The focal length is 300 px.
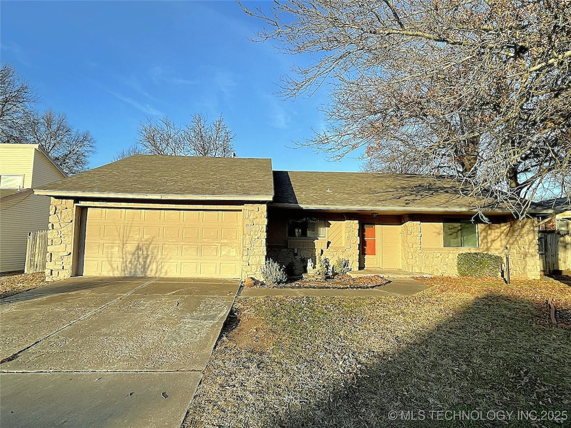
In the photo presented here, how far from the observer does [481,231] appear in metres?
11.4

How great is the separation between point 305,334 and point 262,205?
483cm

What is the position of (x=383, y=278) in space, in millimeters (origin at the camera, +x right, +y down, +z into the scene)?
(3219, 2137, 9891)

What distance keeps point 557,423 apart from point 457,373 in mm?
944

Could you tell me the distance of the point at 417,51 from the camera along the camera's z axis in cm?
668

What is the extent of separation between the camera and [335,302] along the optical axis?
21.8 feet

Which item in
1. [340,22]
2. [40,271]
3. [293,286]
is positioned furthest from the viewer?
[40,271]

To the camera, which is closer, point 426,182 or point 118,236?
point 118,236

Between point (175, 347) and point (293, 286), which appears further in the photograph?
point (293, 286)

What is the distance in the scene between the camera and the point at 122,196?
336 inches

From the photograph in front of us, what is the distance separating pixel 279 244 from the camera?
36.5ft

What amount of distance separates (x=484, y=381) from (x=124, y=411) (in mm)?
3894

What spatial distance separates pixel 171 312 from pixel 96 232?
5194mm

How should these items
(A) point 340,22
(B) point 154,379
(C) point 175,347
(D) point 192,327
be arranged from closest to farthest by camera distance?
(B) point 154,379, (C) point 175,347, (D) point 192,327, (A) point 340,22

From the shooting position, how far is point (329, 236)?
11.4 metres

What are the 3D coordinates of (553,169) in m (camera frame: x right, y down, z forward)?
(5.88, -0.97, 6.59)

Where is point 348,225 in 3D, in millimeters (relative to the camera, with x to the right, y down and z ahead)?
(2378, 454, 11398)

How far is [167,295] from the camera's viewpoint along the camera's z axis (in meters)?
7.05

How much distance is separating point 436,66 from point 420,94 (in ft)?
5.61

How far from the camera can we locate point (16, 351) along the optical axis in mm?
4176

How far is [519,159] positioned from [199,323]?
853 cm

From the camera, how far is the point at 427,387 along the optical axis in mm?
3320

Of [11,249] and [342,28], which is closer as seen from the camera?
[342,28]
